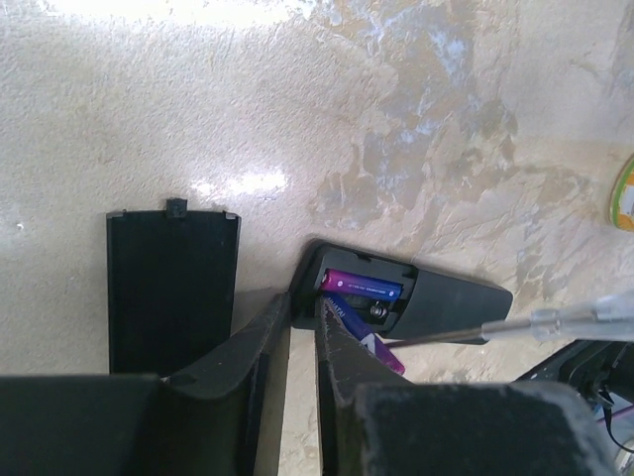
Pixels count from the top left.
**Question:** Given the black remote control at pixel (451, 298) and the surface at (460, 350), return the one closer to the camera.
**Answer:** The black remote control at pixel (451, 298).

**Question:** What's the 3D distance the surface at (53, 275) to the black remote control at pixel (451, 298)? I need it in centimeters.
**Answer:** 16.9 centimetres.

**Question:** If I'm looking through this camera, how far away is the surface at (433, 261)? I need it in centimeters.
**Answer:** 19.9 centimetres.

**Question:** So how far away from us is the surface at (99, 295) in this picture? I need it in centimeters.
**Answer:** 11.6 centimetres.

